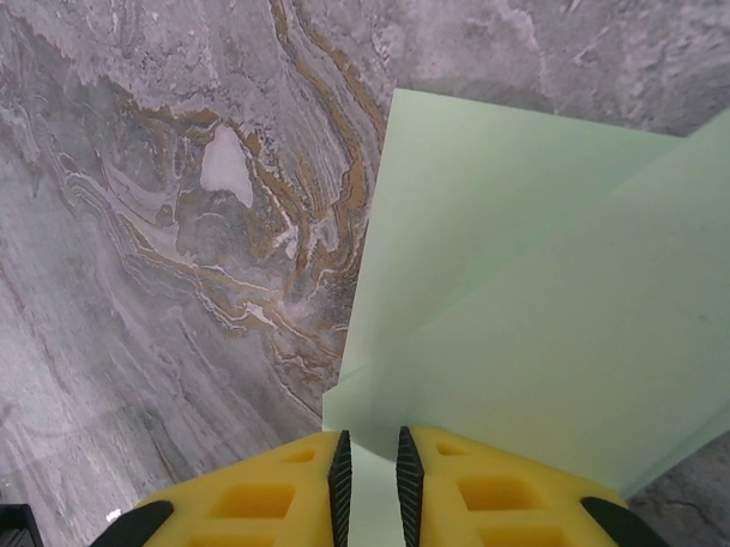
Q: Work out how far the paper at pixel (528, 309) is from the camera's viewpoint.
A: about 74 mm
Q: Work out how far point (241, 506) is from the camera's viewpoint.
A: about 70 mm
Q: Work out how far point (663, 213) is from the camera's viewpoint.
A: about 61 mm
